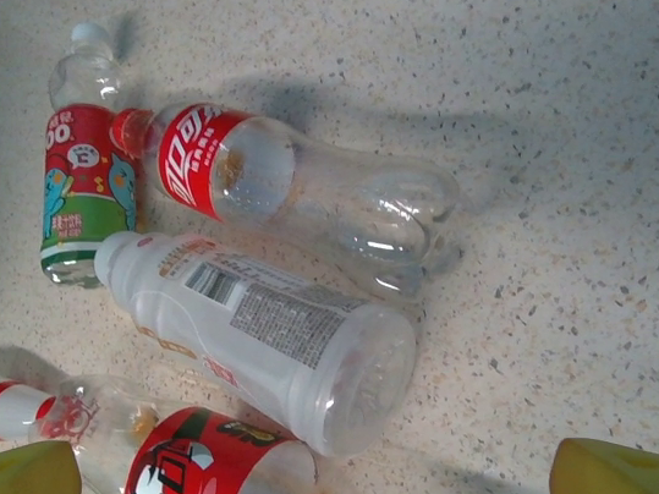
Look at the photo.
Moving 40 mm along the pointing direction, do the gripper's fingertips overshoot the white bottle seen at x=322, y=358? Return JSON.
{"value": false}
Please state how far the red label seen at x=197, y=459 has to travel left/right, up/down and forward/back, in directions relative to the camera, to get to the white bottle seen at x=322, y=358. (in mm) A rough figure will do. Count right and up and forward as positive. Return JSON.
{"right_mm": 55, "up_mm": 50, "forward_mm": -33}
